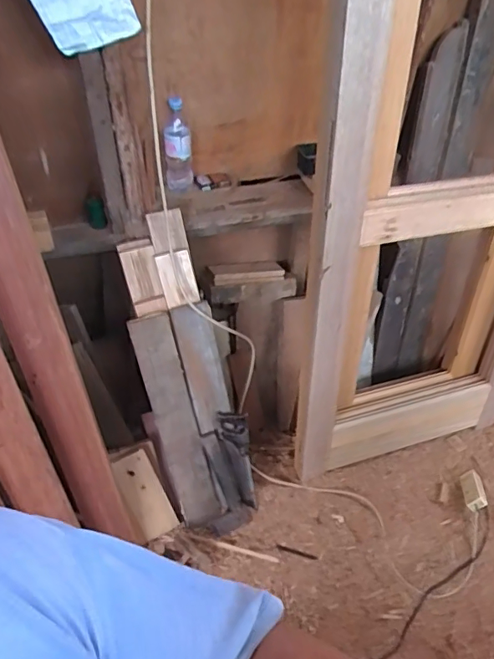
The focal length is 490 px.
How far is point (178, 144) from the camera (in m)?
1.264
